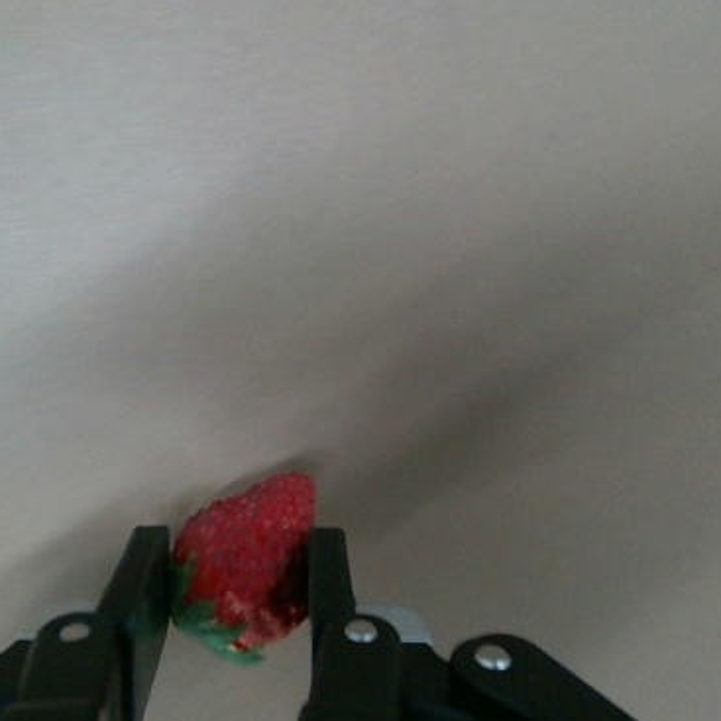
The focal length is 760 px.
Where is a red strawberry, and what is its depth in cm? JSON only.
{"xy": [240, 553], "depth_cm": 14.8}
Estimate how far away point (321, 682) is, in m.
0.101
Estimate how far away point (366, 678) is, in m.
0.102
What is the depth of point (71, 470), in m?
0.174
